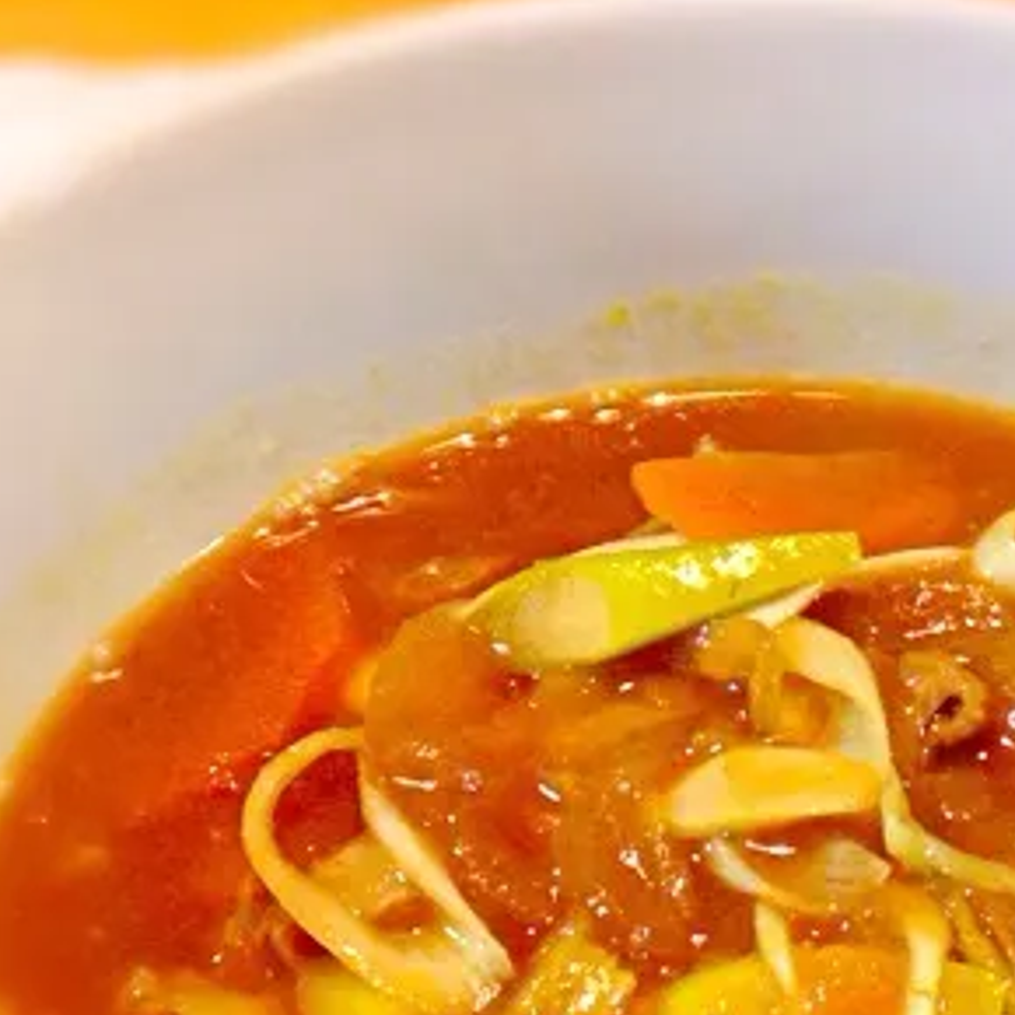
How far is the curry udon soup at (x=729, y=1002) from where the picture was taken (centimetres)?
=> 36.9
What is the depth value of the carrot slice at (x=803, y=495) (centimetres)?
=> 41.0
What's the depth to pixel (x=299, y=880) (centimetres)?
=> 37.7
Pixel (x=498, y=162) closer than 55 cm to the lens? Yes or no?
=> yes
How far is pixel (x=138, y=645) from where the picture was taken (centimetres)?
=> 39.7
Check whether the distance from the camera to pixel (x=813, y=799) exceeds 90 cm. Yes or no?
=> no
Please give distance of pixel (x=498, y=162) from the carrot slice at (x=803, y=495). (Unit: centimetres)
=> 4.5
